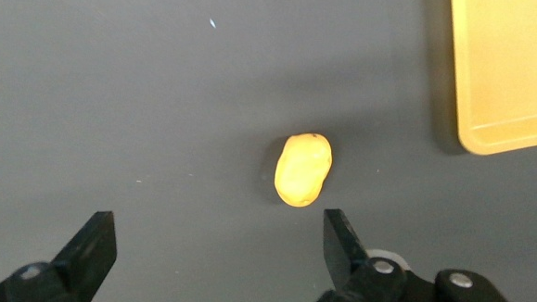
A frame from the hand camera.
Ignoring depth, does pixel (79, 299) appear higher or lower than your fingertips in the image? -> Lower.
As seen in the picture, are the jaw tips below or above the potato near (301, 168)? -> Below.
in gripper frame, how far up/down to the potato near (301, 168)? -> Down 4.0 cm.
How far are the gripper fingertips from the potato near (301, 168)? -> Around 26.3 cm.
